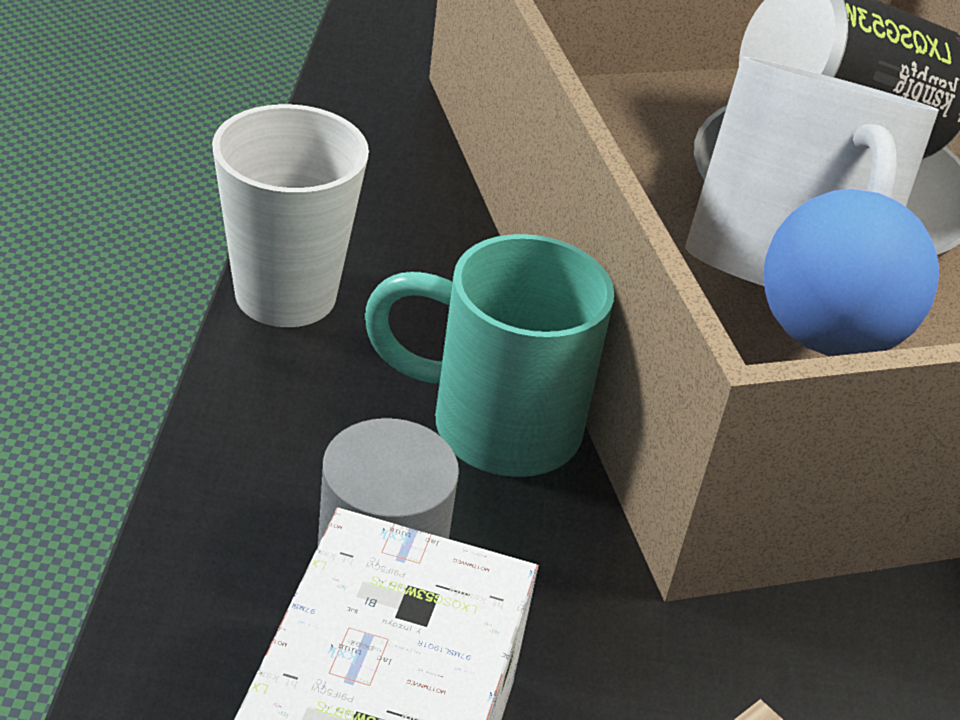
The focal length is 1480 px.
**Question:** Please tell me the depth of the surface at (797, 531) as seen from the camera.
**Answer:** 59.0 cm

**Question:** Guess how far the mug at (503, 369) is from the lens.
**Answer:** 60.2 cm

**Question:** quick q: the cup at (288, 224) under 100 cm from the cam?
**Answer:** Yep

